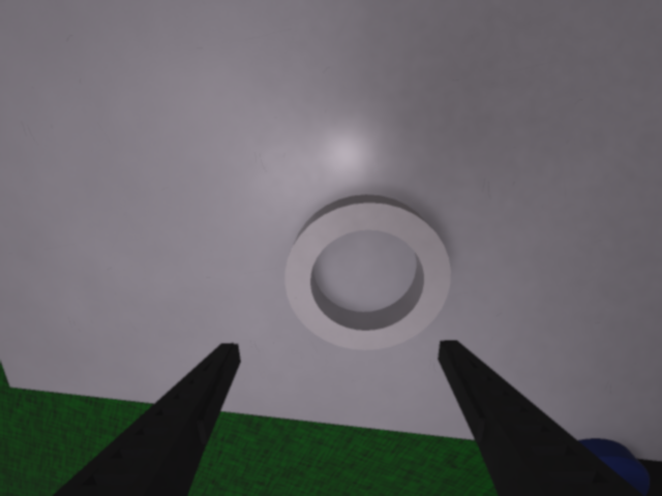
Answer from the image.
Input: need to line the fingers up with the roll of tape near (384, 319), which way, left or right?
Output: right
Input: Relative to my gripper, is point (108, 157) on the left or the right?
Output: left
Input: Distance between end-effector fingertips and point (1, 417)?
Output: 40.6 cm
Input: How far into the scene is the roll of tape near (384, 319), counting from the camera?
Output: 22.9 cm
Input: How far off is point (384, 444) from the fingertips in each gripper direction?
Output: right 4.8 cm, down 21.4 cm, forward 13.3 cm
